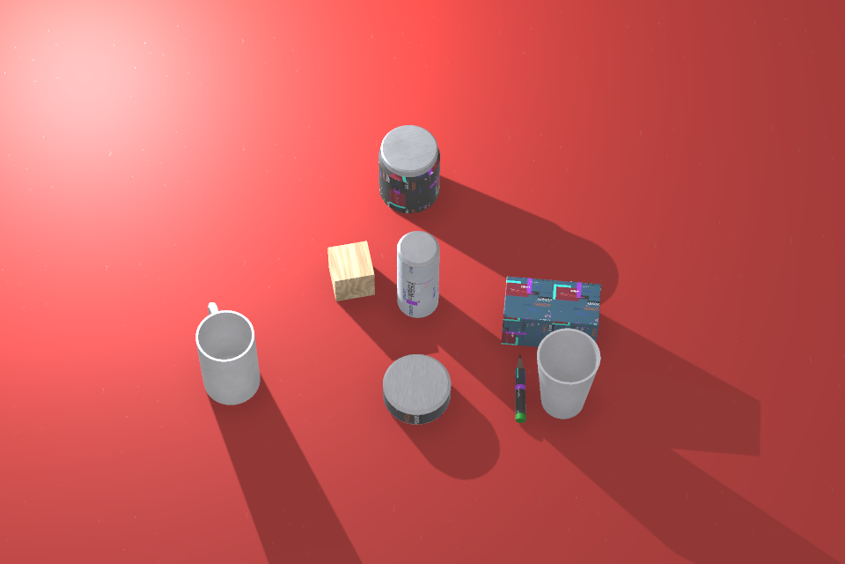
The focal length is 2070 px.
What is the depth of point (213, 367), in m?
2.514
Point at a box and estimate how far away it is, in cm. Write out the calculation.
Location: (547, 309)
Edges: (504, 310), (598, 318)
Apparent size = sqrt((598 - 504)^2 + (318 - 310)^2) = 94 px
Real size: about 11.7 cm
Depth = focal length * real size / apparent size = 2070 * 11.7 / 94 = 257.6 cm
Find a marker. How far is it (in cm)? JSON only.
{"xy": [520, 391], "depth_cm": 259.3}
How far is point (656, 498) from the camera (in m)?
2.534
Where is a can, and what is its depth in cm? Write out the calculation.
Location: (416, 389)
Edges: (417, 354), (417, 424)
Apparent size = 424 - 354 = 70 px
Real size: about 8.9 cm
Depth = focal length * real size / apparent size = 2070 * 8.9 / 70 = 263.2 cm
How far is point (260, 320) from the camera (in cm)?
265.7
